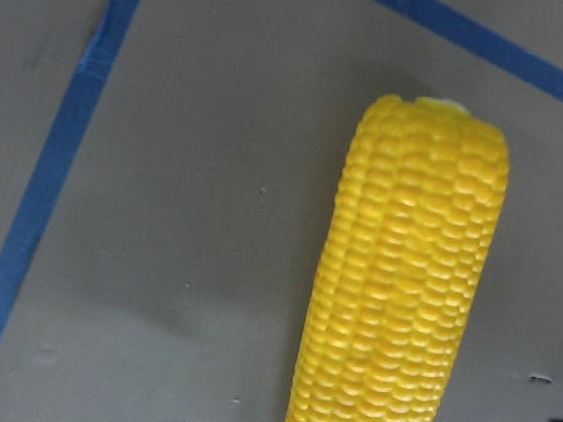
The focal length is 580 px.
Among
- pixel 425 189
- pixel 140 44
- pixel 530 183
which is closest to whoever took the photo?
pixel 425 189

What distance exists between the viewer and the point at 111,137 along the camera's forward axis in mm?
192

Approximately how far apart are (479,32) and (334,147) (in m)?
0.065

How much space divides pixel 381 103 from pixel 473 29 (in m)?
0.057

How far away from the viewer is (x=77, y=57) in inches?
7.37

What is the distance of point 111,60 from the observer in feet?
0.618

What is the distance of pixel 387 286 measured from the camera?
0.529 feet

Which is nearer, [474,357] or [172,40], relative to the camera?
[172,40]

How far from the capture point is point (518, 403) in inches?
8.76

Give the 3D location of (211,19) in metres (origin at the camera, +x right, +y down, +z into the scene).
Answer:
(-0.022, -0.061, 0.190)

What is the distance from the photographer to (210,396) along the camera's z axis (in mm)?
208

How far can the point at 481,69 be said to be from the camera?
0.201 metres

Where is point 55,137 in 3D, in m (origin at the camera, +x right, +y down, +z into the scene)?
(-0.071, -0.023, 0.190)

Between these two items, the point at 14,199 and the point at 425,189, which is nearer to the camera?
the point at 425,189

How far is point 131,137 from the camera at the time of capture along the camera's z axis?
19.2cm

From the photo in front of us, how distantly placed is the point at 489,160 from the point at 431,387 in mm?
70

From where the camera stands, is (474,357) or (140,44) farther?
(474,357)

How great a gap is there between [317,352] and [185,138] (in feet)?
0.266

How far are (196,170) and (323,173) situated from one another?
43 millimetres

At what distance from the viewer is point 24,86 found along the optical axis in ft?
0.613

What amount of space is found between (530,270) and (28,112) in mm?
184

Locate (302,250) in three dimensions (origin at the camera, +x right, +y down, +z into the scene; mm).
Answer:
(7, 14, 204)

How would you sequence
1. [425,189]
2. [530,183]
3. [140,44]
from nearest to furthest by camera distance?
[425,189] < [140,44] < [530,183]
